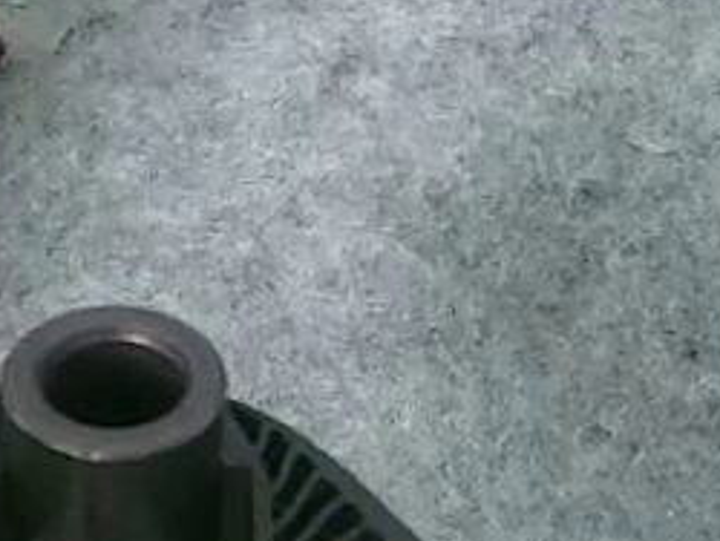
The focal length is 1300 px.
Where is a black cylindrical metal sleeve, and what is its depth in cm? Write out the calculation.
Position in the image: (110, 389)
Edge pixels: (12, 512), (217, 512)
Size in the image = 217 - 12 = 205 px
Actual size ~ 1.8 cm
Depth = focal length * actual size / size in the image = 1300 * 1.8 / 205 = 11.4 cm
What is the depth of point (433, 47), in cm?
24.9
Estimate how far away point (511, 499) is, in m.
0.215
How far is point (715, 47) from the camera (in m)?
0.232
